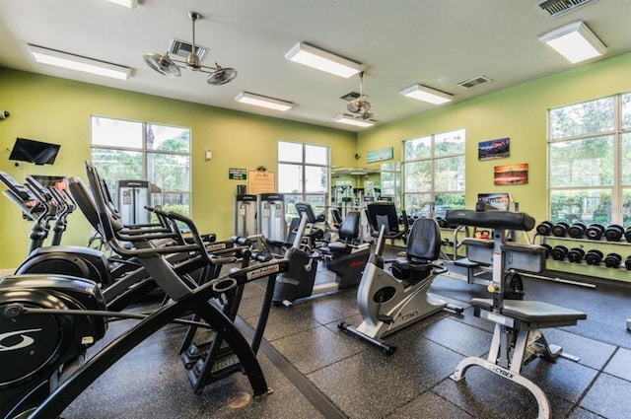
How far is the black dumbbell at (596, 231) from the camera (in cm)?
482.0
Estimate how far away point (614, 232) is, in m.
4.63
